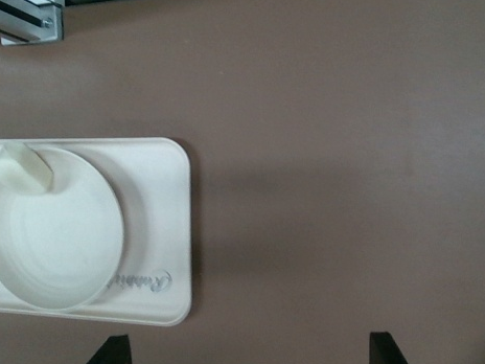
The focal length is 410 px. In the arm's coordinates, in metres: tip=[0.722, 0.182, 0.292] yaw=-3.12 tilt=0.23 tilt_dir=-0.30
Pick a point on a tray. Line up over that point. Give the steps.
Tray: pixel (165, 234)
Going straight down, the gripper lands at: (321, 235)
Offset right in the picture ≈ -0.184 m
Offset up in the picture ≈ -0.003 m
Picture right, in the arm's axes = (cos(yaw), sin(yaw)) = (cos(-3.12), sin(-3.12)) = (-1.000, -0.022)
Picture up, in the arm's axes = (-sin(yaw), cos(yaw)) = (0.022, -1.000)
Move = offset right × picture right + offset up × picture up = -0.184 × (-1.000, -0.022) + (-0.003) × (0.022, -1.000) = (0.184, 0.007) m
Target = tip + move = (0.722, 0.182) + (0.184, 0.007) = (0.906, 0.189) m
Distance to move = √(0.184² + 0.007²) = 0.184 m
Lined up already (within 0.02 m)? 0.184 ≥ 0.02, so no
